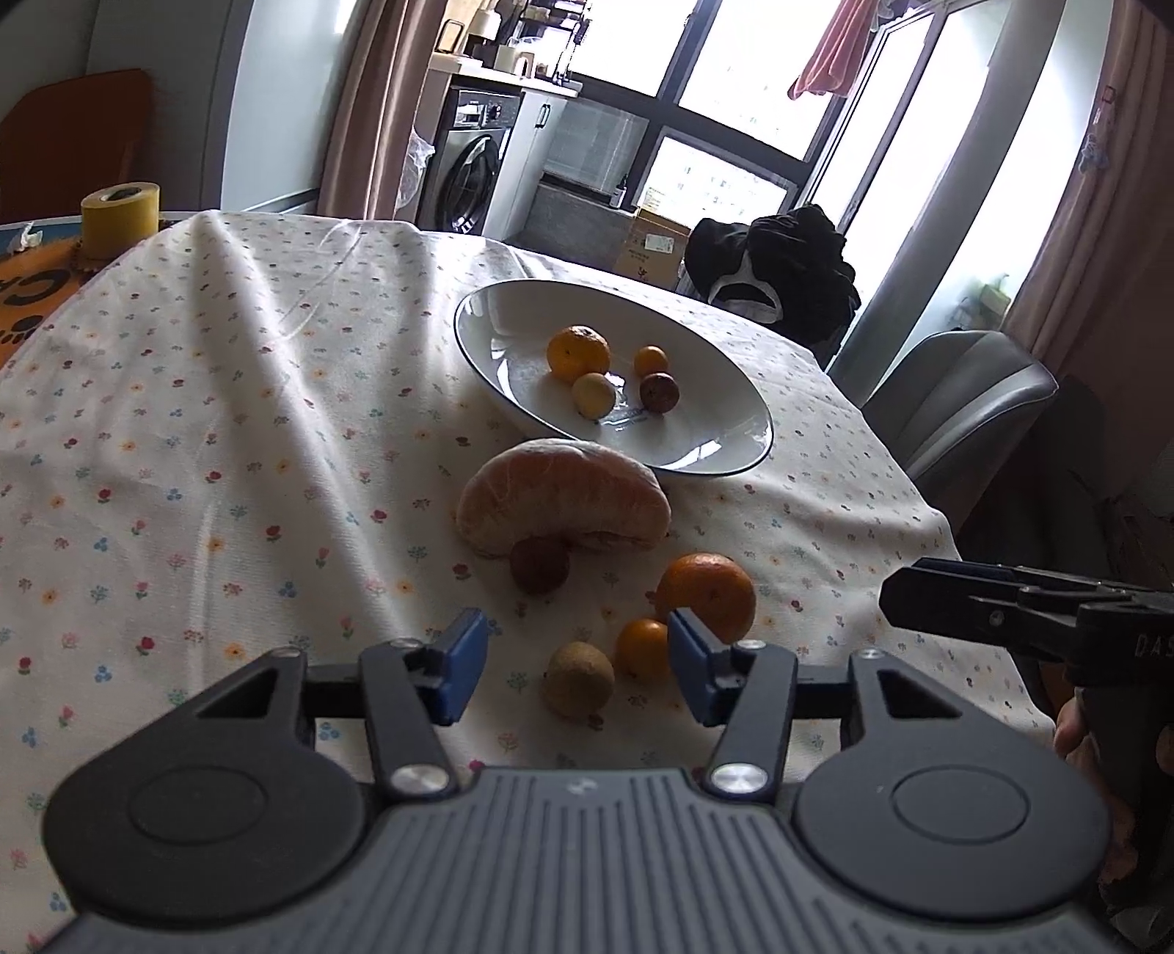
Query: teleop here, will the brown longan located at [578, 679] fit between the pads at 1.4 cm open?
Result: No
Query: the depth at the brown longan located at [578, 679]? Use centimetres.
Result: Approx. 18.5 cm
